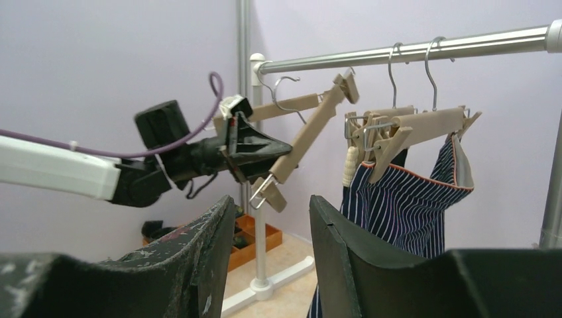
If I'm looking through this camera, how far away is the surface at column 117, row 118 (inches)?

29.6

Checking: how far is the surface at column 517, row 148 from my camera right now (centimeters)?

54.2

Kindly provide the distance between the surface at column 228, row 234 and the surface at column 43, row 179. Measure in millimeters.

373

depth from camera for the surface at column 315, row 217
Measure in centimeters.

13.1

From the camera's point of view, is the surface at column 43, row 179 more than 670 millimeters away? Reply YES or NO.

NO

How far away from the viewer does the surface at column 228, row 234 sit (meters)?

0.131

